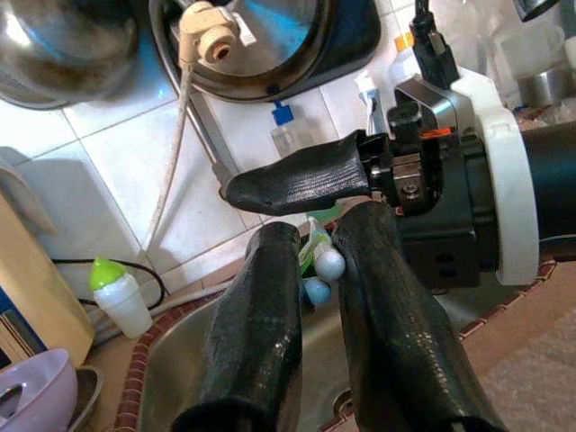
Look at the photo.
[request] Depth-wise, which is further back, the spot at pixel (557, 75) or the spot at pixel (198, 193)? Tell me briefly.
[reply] The spot at pixel (557, 75) sits farther back.
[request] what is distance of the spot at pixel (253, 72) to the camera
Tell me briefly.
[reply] 531 mm.
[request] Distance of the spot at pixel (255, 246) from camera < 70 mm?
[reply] no
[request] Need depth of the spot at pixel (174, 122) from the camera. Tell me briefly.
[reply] Roughly 566 mm.
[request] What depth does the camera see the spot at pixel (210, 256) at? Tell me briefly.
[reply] Its depth is about 607 mm.
